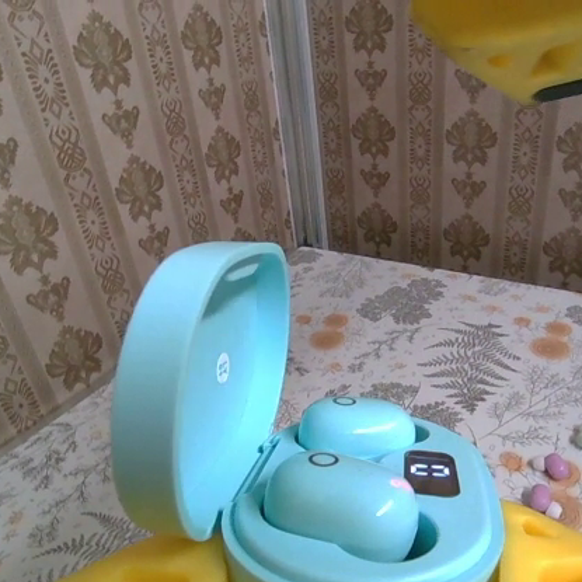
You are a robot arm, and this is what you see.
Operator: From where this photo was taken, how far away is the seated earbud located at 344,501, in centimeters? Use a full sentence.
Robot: The depth of the seated earbud located at 344,501 is 6.7 cm.
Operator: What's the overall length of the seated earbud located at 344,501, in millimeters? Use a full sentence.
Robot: Physically, the seated earbud located at 344,501 is about 20 mm in length.
